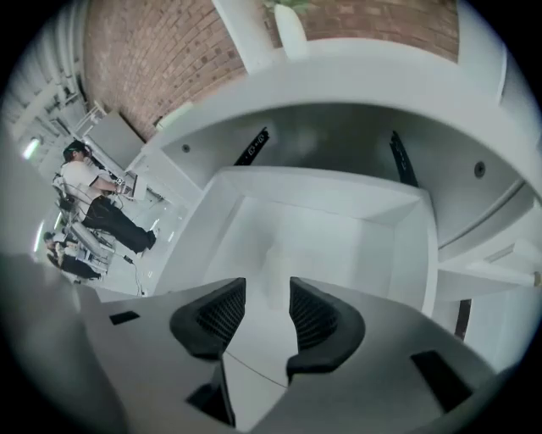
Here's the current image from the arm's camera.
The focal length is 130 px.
1. Of the two, the spot at (208, 259) and the spot at (363, 253), which is closest to the camera?
a: the spot at (208, 259)
b: the spot at (363, 253)
b
2. How far into the scene is the spot at (249, 312), counting from the camera?
a: 14 inches
b: 6 inches
c: 9 inches
d: 4 inches
b
3. Tell me how far into the scene the spot at (202, 242) sits, measured from the camera.
a: 29 inches
b: 9 inches
c: 16 inches
d: 5 inches
b
4. What's the straight distance from the spot at (249, 312) over to the spot at (202, 242)?
a: 2 inches
b: 3 inches
c: 6 inches
d: 1 inch
c
5. If I'm looking through this camera, how far away is the spot at (289, 226)?
a: 13 inches
b: 8 inches
b
6. Is the spot at (287, 225) nearer the camera than the spot at (253, 157), or is it the reverse?
a: the spot at (287, 225)
b: the spot at (253, 157)
a
